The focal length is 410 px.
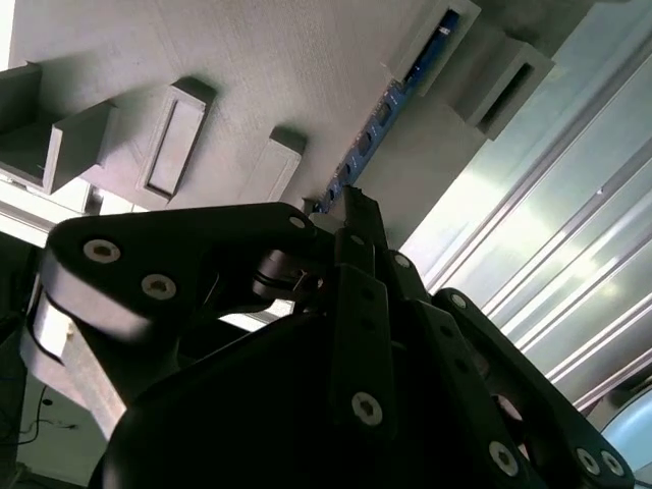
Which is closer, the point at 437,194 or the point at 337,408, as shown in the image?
the point at 337,408

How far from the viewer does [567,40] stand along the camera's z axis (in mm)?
170

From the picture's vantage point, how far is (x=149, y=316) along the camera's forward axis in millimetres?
69

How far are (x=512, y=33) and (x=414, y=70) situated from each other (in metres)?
0.051

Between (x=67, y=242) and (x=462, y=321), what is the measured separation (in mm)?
100

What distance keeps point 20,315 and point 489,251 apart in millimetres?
1112

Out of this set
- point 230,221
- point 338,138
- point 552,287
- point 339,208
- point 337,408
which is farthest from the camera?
point 552,287

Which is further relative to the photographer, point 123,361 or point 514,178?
point 514,178

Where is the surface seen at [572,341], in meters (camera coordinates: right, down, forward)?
(0.164, 0.067, 0.265)

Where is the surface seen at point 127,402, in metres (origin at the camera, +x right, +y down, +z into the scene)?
(-0.032, 0.026, 0.065)

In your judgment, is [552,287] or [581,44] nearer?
[581,44]

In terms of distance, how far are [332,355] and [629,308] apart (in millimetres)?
256

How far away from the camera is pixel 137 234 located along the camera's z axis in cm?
8.5

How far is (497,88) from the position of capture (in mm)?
155

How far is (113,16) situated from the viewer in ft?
0.549

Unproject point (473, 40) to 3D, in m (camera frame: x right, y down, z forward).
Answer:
(0.062, -0.084, 0.167)

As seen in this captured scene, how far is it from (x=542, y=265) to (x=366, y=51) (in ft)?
0.517

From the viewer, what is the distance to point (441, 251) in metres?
0.231

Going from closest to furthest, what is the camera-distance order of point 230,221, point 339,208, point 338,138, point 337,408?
point 337,408 → point 230,221 → point 339,208 → point 338,138

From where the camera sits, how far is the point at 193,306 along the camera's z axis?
76 millimetres

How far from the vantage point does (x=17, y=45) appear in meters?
0.176

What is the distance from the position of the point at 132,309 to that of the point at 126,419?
19mm

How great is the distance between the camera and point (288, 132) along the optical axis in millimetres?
192
